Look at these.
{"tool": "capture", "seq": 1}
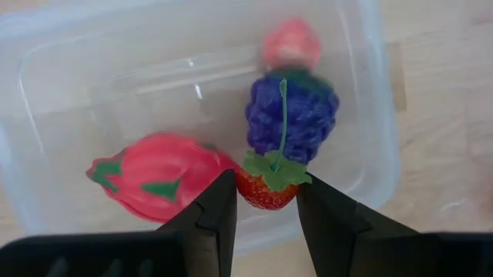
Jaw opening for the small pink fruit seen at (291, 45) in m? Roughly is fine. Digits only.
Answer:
0.03
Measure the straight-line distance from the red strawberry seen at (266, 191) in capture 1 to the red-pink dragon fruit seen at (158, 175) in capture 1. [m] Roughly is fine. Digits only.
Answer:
0.06
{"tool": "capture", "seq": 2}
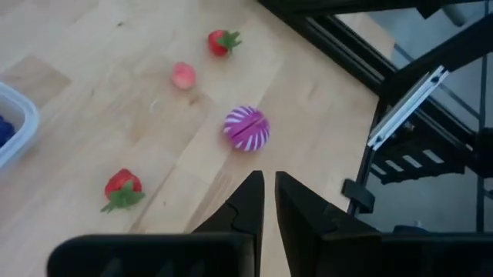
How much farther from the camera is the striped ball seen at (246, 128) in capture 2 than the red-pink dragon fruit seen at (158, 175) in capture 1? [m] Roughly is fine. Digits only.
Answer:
0.17
